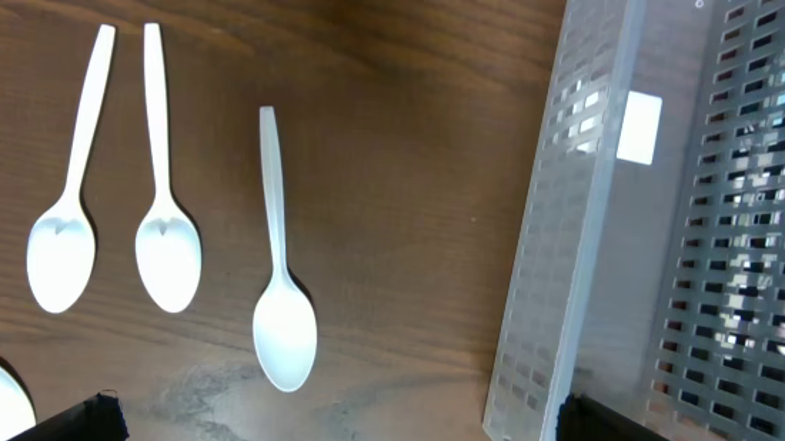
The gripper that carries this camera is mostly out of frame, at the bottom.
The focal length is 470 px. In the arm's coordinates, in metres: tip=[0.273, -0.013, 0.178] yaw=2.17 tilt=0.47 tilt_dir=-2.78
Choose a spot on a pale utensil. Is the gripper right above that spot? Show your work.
Pale utensil: at (62, 240)
Spot straight below the gripper: (298, 312)
Offset right in the picture ≈ -0.137 m
Offset up in the picture ≈ 0.041 m
Picture right, in the arm's axes = (cos(yaw), sin(yaw)) = (cos(2.17), sin(2.17)) = (-0.564, 0.826)
Picture up, in the arm's axes = (-sin(yaw), cos(yaw)) = (-0.826, -0.564)
Move = offset right · picture right + offset up · picture up = -0.137 · (-0.564, 0.826) + 0.041 · (-0.826, -0.564) = (0.043, -0.136) m
Goal = tip + move = (0.273, -0.013) + (0.043, -0.136) = (0.316, -0.149) m
Length of the move = √(0.043² + (-0.136)²) = 0.143 m
Lined up (within 0.02 m)? 0.143 ≥ 0.02, so no
